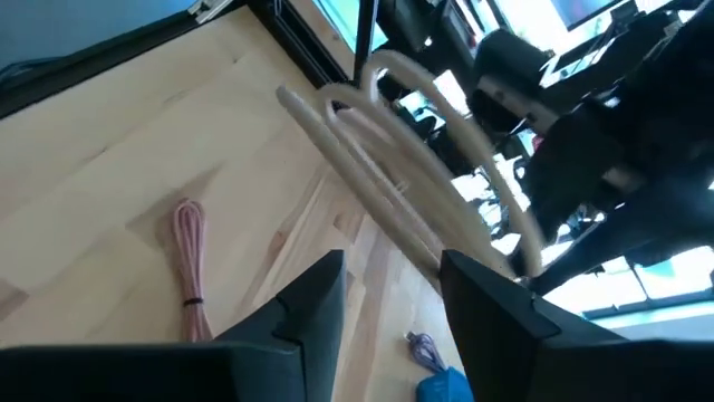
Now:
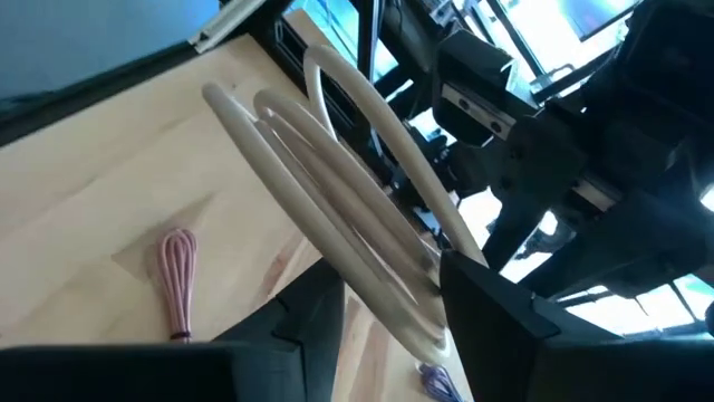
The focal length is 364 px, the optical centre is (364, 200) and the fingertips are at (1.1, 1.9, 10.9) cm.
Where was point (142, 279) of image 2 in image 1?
[154, 248]
